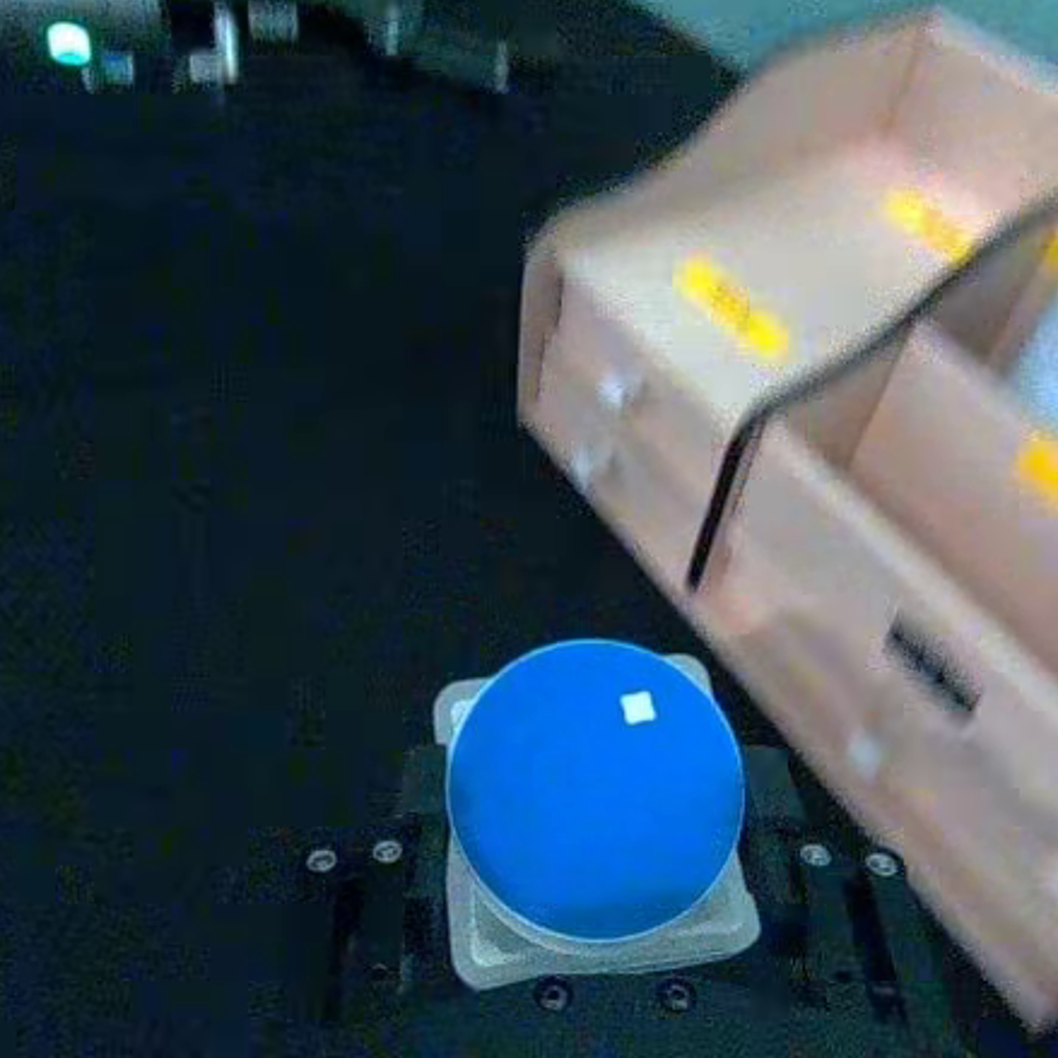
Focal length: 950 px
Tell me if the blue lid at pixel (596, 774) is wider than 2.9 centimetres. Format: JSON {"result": true}
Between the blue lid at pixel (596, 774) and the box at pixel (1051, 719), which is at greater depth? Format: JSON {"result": "box"}
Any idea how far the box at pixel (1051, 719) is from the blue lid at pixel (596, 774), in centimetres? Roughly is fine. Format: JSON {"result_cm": 13}
